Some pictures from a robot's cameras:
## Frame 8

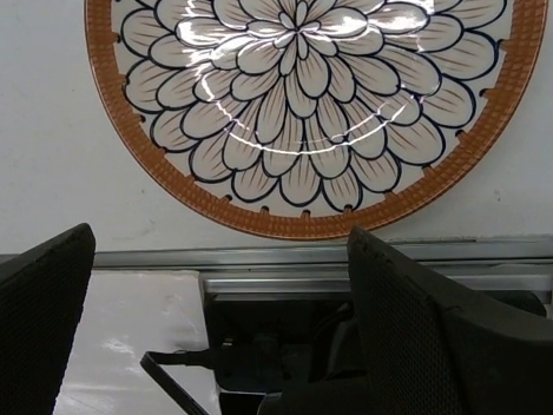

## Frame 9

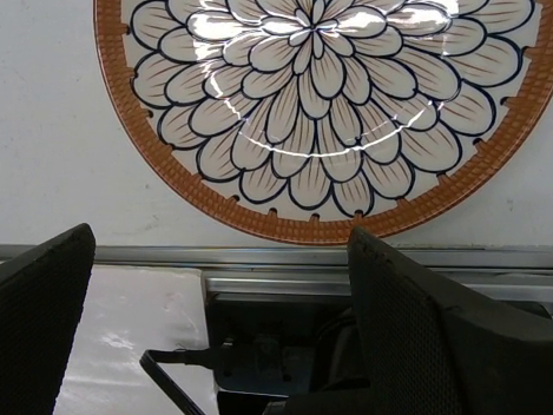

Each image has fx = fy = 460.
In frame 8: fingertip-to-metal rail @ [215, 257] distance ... 15.5 centimetres.
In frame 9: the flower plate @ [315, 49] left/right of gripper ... Right.
